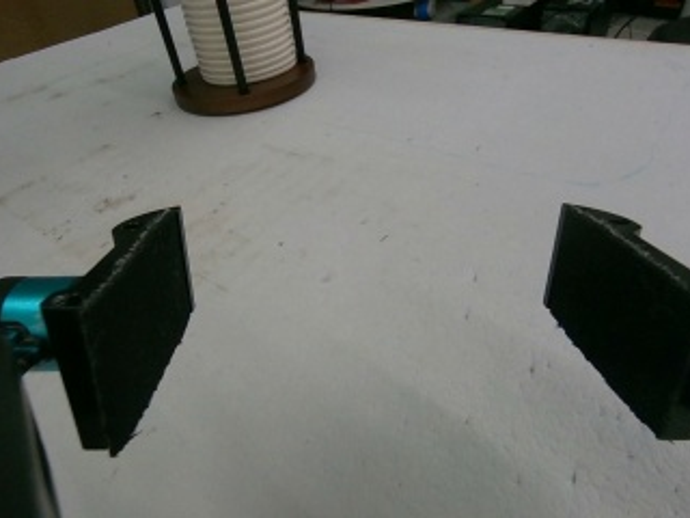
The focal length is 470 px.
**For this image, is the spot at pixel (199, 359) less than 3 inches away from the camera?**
no

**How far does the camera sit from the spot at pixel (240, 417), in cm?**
around 14.2 centimetres

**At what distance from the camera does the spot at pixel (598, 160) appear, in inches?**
around 9.0 inches

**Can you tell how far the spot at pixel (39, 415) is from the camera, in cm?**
around 14.9 centimetres

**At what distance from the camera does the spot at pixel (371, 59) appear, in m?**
around 0.372 metres

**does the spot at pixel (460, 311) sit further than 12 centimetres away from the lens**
yes

